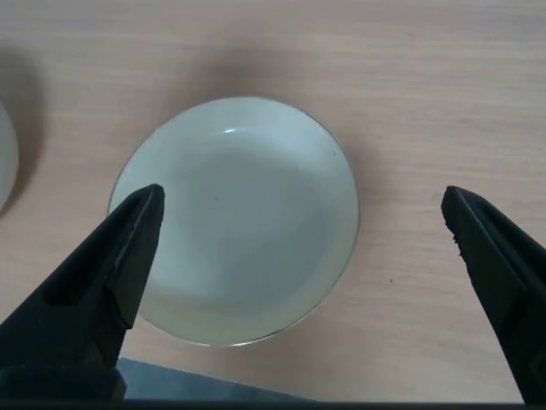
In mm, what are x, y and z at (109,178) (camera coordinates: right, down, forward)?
(-114, -19, 261)

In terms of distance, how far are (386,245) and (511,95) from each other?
12.4 centimetres

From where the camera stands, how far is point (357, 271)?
0.693ft

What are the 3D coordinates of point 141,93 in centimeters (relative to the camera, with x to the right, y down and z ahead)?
(-9.8, -8.3, 27.8)

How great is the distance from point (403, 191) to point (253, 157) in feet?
0.311

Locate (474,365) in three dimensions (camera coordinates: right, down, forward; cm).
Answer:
(10.4, 8.2, 18.7)

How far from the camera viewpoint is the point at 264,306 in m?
0.201

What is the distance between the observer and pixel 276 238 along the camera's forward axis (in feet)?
0.731

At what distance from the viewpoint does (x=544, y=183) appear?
0.207 metres

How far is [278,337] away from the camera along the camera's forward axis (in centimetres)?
21.0

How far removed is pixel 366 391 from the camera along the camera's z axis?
0.193m

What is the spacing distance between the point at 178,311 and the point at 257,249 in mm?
56

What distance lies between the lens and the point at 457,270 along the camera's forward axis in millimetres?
201

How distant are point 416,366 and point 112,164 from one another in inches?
9.15

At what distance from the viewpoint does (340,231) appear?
0.680 ft

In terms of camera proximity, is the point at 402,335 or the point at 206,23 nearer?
the point at 402,335

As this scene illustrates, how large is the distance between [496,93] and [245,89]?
164 mm

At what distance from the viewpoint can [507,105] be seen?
224mm

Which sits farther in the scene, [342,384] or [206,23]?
[206,23]
